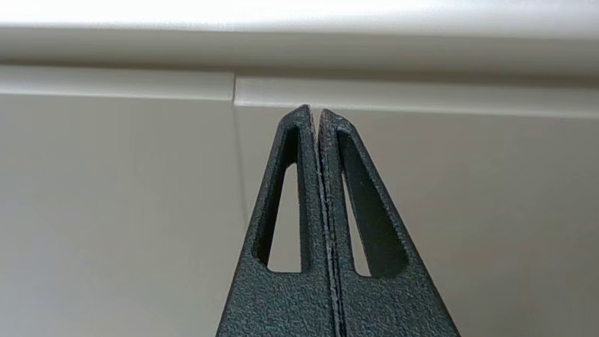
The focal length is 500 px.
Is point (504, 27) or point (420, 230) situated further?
point (420, 230)

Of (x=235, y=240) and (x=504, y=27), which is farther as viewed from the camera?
(x=235, y=240)

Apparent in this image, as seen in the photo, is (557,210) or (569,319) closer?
(557,210)

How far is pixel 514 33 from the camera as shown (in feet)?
0.984

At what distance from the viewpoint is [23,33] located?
30.8 cm

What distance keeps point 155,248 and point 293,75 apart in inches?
8.08

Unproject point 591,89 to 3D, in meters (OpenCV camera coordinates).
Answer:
(0.186, -0.051, 0.319)

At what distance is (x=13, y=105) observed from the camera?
13.06 inches

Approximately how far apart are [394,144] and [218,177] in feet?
0.428

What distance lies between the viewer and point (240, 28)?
11.95 inches

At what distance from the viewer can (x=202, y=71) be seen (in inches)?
12.75

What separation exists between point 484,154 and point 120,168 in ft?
0.858

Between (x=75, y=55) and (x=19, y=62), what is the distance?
1.76 inches

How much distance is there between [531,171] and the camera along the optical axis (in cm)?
34.4

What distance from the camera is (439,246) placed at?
15.65 inches

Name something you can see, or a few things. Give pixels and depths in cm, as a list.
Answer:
- cabinet doors (17, 203): 39.6 cm

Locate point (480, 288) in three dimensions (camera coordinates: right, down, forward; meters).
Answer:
(0.153, 0.102, 0.430)

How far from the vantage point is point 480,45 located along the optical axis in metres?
0.300
